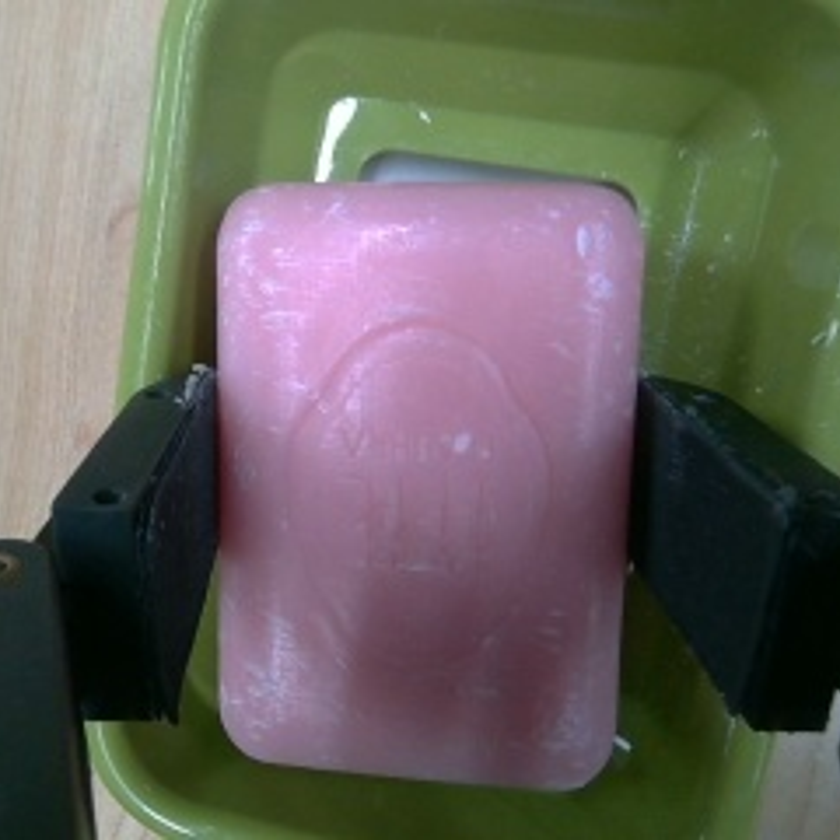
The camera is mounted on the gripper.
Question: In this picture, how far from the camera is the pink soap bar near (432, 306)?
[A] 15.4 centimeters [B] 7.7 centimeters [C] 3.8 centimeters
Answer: B

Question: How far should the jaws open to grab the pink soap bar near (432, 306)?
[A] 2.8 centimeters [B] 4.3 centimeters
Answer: B

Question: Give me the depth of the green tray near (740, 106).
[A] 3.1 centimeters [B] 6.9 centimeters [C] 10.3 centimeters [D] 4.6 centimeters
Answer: C

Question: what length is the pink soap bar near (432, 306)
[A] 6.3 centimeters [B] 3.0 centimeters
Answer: A

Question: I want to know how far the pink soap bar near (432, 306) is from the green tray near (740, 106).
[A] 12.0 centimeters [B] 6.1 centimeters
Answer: B

